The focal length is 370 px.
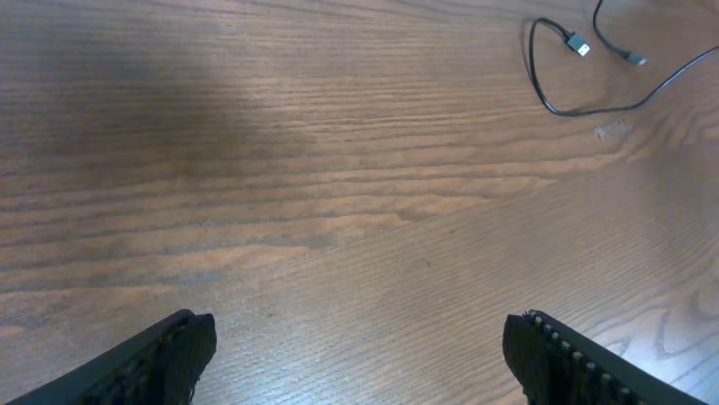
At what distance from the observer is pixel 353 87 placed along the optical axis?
310mm

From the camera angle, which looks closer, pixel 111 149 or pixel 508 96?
pixel 111 149

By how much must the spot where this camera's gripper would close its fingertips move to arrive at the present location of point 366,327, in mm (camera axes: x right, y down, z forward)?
(4, 58, 172)

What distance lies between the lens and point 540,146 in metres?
0.394

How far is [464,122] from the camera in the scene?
0.355 m

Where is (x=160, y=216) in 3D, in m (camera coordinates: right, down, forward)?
(-0.126, 0.009, 0.227)

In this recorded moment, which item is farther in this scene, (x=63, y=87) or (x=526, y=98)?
(x=526, y=98)

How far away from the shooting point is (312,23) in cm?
30.7

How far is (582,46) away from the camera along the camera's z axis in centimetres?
46.1

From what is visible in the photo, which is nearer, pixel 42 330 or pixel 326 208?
pixel 42 330

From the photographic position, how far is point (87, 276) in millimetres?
205

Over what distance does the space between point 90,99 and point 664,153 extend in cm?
65.1

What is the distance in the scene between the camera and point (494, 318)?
1.042 ft

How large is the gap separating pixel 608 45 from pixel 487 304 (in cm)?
42.8

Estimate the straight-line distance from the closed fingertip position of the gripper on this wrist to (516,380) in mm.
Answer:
40

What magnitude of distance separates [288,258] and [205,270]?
5.4 cm

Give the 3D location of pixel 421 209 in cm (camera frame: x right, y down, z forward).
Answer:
(5.0, 0.6, 31.0)

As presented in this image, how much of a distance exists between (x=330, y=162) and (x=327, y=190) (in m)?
0.023

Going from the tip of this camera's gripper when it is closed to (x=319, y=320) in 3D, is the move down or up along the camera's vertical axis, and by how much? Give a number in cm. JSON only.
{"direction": "down", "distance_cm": 4.8}

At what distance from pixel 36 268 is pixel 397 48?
1.019 feet

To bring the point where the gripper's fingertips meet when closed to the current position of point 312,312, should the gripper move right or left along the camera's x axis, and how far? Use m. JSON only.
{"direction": "left", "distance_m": 0.033}

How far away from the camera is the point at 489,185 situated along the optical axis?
0.350 meters

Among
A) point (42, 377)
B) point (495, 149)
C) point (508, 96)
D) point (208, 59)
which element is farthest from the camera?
point (508, 96)

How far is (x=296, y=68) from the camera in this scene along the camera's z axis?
290 mm

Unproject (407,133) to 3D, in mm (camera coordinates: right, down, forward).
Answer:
(40, -61, 322)

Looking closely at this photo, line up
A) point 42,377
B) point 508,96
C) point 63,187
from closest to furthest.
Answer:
1. point 42,377
2. point 63,187
3. point 508,96

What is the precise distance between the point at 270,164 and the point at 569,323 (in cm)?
31.7
